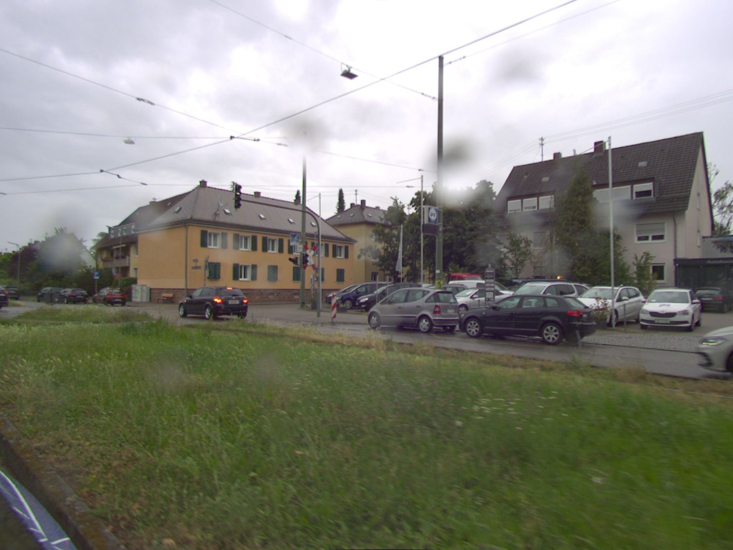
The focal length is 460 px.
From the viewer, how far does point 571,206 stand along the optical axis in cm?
3346

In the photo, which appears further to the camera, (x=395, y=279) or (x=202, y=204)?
(x=395, y=279)

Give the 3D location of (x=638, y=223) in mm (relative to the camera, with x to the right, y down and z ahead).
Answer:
(20200, -3677, 33114)

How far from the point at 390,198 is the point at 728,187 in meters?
35.4

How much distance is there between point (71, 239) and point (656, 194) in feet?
228

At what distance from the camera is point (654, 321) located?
52.7 feet

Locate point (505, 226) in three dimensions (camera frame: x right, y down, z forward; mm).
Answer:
(12231, -4135, 39819)

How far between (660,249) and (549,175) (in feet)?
43.8

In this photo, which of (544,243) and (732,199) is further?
(732,199)

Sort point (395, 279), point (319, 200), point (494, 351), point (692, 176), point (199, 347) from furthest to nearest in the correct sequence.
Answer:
1. point (395, 279)
2. point (692, 176)
3. point (319, 200)
4. point (494, 351)
5. point (199, 347)

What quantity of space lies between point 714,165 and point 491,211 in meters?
25.1

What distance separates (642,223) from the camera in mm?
32956

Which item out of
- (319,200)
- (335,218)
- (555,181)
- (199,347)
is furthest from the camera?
(335,218)

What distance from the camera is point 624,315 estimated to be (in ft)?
58.6

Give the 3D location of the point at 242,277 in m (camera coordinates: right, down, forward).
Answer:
(-11.48, 0.24, 42.95)

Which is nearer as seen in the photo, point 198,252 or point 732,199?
point 198,252

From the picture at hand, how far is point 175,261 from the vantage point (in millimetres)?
40424

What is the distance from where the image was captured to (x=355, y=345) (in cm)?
1103

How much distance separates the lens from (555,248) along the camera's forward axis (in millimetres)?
33528

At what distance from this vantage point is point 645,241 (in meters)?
32.9

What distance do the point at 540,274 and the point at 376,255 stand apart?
25.5 meters

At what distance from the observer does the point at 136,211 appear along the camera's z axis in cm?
7212

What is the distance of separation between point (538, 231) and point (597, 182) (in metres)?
6.23
